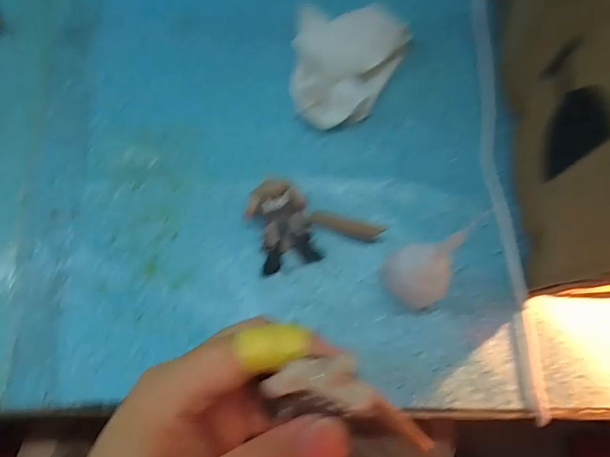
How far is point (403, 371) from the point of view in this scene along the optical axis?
0.790 feet

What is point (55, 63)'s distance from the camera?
301 mm

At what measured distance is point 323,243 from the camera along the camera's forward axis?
0.263m

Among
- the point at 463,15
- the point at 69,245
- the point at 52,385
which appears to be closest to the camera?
the point at 52,385

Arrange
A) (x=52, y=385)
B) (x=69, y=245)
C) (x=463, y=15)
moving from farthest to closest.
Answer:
(x=463, y=15)
(x=69, y=245)
(x=52, y=385)

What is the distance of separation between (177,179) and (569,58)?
0.225 metres

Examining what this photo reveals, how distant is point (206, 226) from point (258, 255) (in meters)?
0.038

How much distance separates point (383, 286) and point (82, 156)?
0.209m

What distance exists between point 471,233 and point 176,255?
0.180 m

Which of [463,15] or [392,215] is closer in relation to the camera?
[392,215]

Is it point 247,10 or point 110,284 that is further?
point 247,10

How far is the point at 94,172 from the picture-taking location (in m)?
0.278

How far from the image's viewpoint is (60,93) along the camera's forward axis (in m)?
0.293

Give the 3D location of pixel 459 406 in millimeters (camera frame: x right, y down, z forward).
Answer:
(85, 98, 238)

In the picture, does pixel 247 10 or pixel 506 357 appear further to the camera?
pixel 247 10

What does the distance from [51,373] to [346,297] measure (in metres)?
0.173

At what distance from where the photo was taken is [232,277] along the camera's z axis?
258 mm

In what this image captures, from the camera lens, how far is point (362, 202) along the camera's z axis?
27.0 centimetres

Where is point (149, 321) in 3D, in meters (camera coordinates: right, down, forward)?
(-0.090, 0.054, 0.251)

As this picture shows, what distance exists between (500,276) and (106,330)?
0.232m

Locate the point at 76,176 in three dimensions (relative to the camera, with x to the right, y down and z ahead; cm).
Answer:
(-14.7, -3.3, 27.8)

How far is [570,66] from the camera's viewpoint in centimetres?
20.5

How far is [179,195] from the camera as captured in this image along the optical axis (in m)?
0.273
